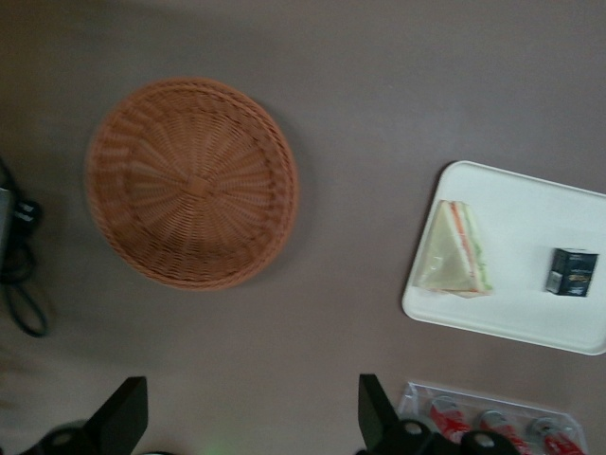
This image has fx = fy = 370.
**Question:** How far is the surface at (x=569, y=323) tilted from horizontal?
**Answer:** 0°.

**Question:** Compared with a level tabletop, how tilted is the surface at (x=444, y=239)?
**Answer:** 1°.

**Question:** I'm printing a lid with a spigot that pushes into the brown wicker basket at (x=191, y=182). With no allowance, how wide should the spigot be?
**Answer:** 10.9 inches.

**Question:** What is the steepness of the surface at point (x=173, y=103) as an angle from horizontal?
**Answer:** 54°.

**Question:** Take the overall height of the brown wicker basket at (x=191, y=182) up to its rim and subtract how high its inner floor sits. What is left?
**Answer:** 1.8 inches.

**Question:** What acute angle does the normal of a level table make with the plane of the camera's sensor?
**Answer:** 77°.

